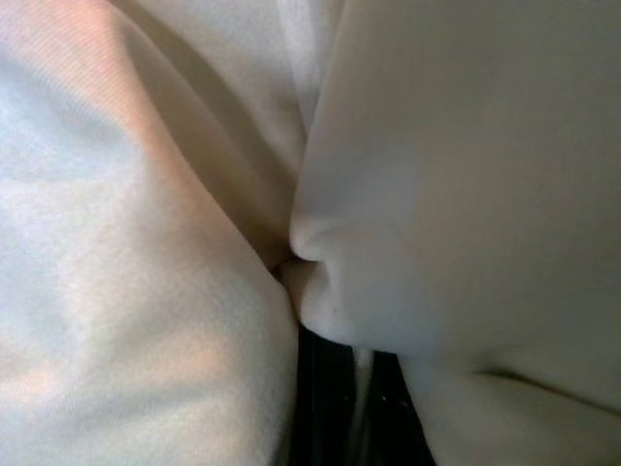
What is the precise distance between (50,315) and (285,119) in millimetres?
51

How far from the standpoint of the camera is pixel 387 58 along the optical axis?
0.069m

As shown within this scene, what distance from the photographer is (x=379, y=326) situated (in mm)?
66

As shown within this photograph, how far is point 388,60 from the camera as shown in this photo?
6.9 centimetres

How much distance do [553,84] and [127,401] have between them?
92mm

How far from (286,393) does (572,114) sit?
6.9 centimetres

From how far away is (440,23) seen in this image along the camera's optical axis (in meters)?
0.070

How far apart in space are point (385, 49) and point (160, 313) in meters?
0.058

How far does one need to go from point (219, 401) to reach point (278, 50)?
0.059m

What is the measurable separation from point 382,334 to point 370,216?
0.066 feet

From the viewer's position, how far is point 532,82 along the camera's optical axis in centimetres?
7.0

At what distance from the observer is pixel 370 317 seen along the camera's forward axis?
0.066 meters

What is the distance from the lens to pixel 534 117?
0.069 metres

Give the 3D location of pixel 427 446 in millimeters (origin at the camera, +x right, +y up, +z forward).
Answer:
(21, -38, 69)

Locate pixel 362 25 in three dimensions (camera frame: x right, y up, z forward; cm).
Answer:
(0.9, 3.5, 6.8)

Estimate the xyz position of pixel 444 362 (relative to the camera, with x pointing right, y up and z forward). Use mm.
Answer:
(23, -23, 69)

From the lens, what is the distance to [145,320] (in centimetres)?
6.3

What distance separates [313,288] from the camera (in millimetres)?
66
